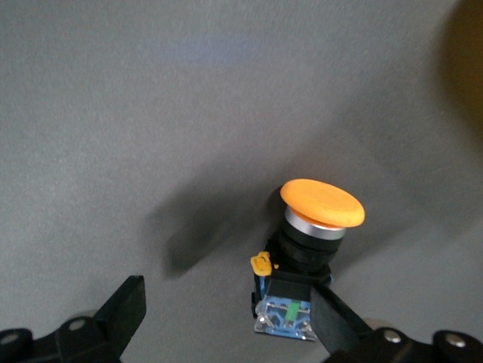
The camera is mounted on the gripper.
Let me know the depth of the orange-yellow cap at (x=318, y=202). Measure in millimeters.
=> 130mm
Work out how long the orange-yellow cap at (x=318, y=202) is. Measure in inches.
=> 1.5in
